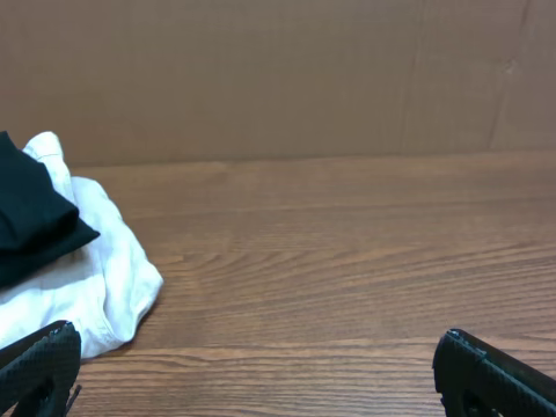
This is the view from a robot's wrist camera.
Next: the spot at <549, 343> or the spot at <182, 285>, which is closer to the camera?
The spot at <549, 343>
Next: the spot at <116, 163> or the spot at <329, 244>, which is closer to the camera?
The spot at <329, 244>
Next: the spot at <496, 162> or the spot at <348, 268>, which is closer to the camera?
The spot at <348, 268>
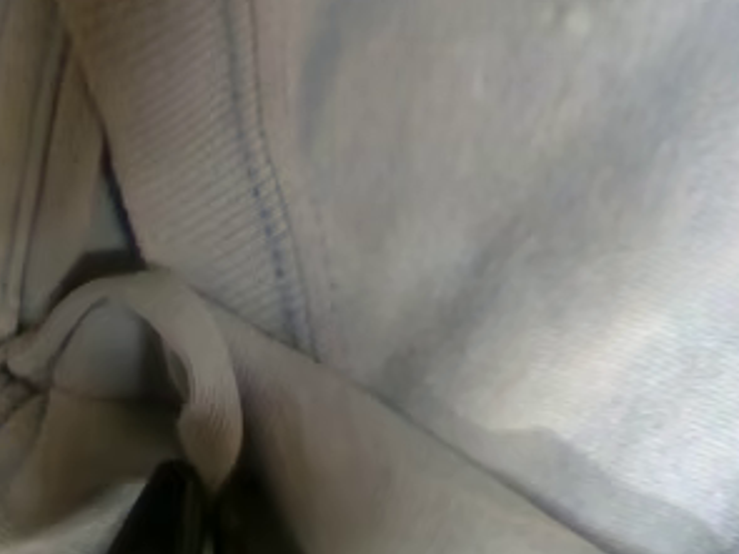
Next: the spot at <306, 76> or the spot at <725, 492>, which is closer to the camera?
The spot at <306, 76>
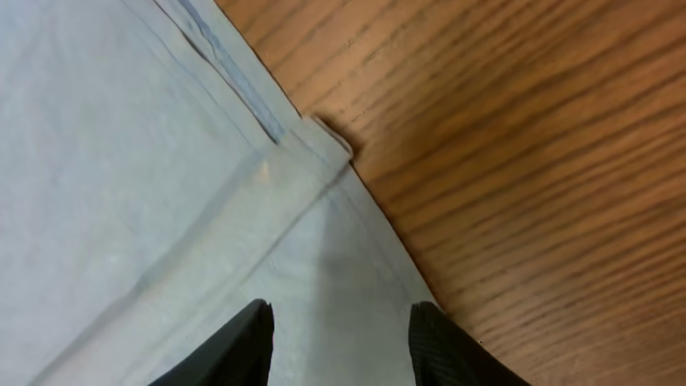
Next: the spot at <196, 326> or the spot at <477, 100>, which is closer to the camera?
The spot at <477, 100>
